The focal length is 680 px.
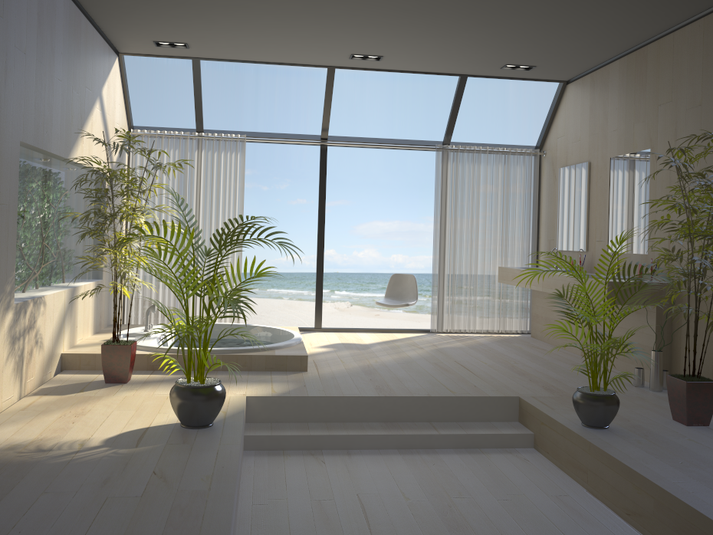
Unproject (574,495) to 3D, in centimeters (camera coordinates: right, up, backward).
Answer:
(114, -119, -362)

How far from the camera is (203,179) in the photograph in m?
7.17

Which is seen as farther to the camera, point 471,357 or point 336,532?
point 471,357

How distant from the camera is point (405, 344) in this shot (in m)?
6.78

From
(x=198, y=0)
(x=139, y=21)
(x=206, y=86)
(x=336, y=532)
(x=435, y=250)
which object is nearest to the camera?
(x=336, y=532)

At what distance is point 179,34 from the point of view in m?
5.75

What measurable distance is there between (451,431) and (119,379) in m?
2.26

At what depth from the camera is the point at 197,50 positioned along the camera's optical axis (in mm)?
6248

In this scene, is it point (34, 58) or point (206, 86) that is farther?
point (206, 86)

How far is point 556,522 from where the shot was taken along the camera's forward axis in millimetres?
3267

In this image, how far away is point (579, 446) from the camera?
3.78 metres

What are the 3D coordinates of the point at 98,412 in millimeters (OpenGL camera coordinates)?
(-1473, -827, -3917)

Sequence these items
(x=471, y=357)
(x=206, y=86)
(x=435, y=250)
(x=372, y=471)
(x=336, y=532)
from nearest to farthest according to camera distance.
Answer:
(x=336, y=532) < (x=372, y=471) < (x=471, y=357) < (x=435, y=250) < (x=206, y=86)

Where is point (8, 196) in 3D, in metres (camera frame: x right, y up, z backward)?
(-1.99, 0.41, -3.86)

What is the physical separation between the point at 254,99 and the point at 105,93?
11.6m

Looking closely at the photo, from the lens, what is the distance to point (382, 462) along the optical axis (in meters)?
4.04

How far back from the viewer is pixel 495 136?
17434mm

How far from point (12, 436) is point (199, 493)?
4.18 feet

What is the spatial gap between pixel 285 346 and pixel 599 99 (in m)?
3.73

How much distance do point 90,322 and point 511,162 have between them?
4.70 metres

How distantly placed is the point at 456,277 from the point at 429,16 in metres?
3.24

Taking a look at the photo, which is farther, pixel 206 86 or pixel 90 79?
pixel 206 86

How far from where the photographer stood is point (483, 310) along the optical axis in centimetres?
757
